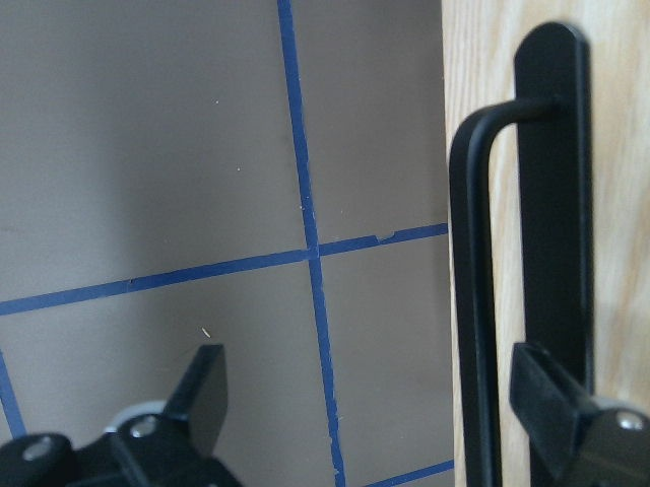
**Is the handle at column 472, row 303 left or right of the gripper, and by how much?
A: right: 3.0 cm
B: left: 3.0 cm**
A

